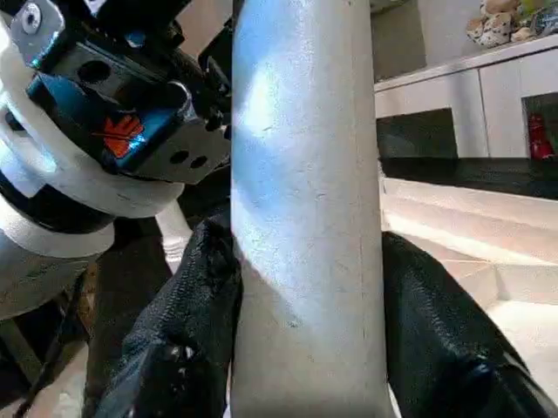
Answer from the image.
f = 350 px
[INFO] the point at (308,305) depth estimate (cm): 8.0
